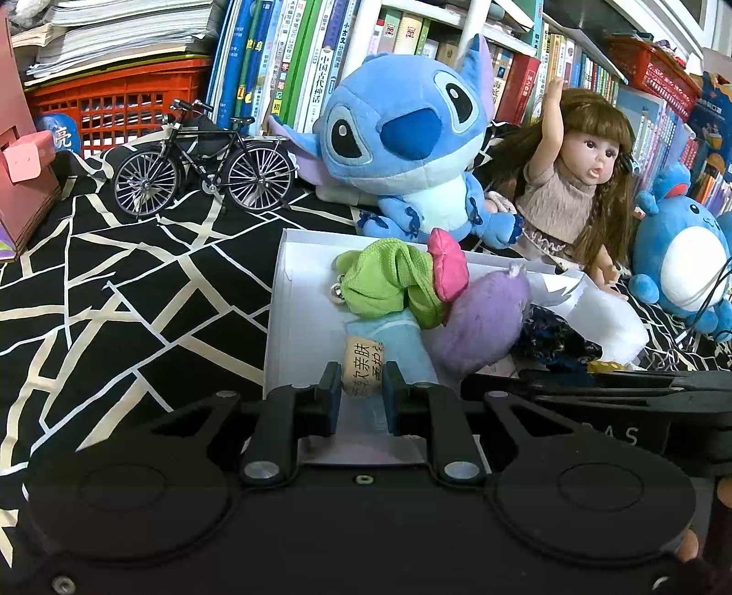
Operator: Can you tell me whether pixel (481, 141) or pixel (209, 507) is closer to the camera?
Robot: The closer one is pixel (209, 507).
Operator: Can you tell me whether pixel (439, 400) or pixel (454, 141) is closer to the camera?
Robot: The closer one is pixel (439, 400).
Operator: Can you tell me whether pixel (254, 453) or pixel (332, 116) is closer to the camera?
Robot: The closer one is pixel (254, 453).
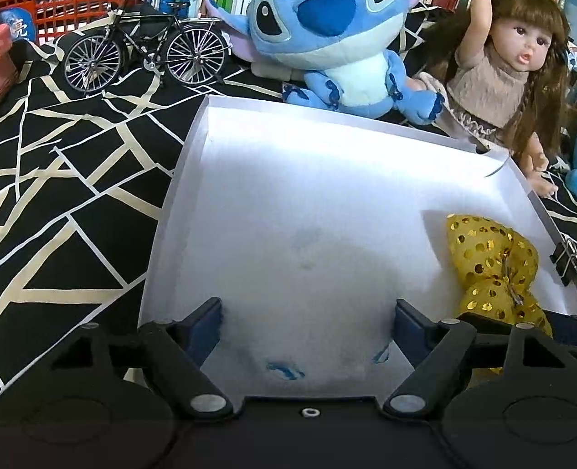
Operator: Can you tell me whether pixel (555, 327) or pixel (261, 36) is closer to the camera?
Robot: The closer one is pixel (555, 327).
Operator: Can you tell me whether pixel (320, 117) or pixel (177, 93) is closer to the camera?
Robot: The closer one is pixel (320, 117).
Operator: Can you tell me whether pixel (440, 294) or pixel (94, 9) is closer to the camera?
Robot: The closer one is pixel (440, 294).
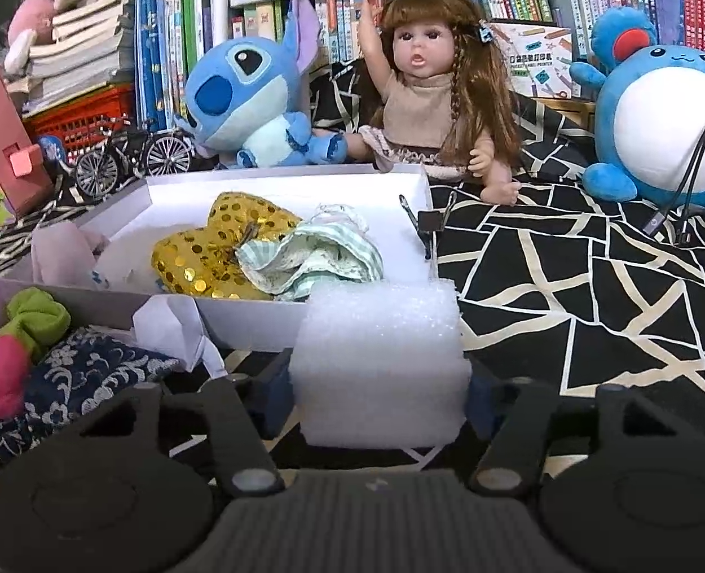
Operator: Can you tell me whether pixel (34, 183) or pixel (576, 348) is closer to the camera?
Robot: The closer one is pixel (576, 348).
Operator: Can you tell me whether pixel (131, 214) or pixel (193, 407) is closer to the camera?
Robot: The closer one is pixel (193, 407).
Operator: Can you tell me whether pixel (84, 69) or pixel (472, 101) is closer to the camera?
Robot: The closer one is pixel (472, 101).
